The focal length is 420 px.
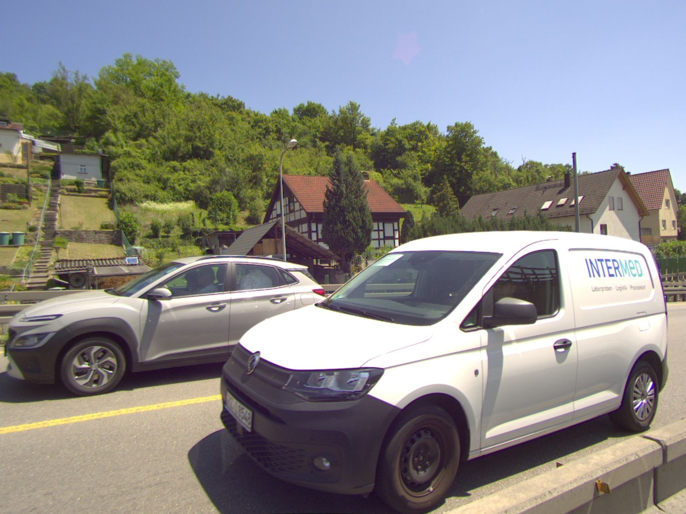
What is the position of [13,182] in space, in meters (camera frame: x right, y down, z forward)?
(-30.38, -6.59, 37.22)

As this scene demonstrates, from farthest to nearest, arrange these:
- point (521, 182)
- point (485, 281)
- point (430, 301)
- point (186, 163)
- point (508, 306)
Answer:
point (521, 182) > point (186, 163) > point (485, 281) > point (430, 301) > point (508, 306)

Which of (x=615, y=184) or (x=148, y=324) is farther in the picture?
(x=615, y=184)

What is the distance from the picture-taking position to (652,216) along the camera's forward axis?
57.6m

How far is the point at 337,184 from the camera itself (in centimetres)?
2822

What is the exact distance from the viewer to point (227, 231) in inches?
1336

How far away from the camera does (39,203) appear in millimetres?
38404

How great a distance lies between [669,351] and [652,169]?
227ft

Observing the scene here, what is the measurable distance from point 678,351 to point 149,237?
35.8 metres

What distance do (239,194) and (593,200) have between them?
124 ft

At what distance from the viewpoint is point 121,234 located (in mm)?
33211

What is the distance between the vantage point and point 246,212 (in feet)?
162

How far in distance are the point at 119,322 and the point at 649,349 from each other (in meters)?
5.65

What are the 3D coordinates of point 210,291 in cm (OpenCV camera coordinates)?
(-172, 43, 535)

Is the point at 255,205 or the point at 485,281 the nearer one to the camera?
the point at 485,281

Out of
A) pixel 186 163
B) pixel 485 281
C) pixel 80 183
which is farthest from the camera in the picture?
pixel 186 163

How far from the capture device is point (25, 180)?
3791 cm

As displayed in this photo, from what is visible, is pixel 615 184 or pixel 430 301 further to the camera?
pixel 615 184

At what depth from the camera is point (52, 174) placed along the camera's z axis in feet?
159

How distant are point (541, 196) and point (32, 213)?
167 ft

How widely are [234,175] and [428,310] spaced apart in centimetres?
5014

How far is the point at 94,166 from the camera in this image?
162 feet

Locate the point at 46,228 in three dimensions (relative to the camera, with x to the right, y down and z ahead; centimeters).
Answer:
(-2385, -216, 3258)
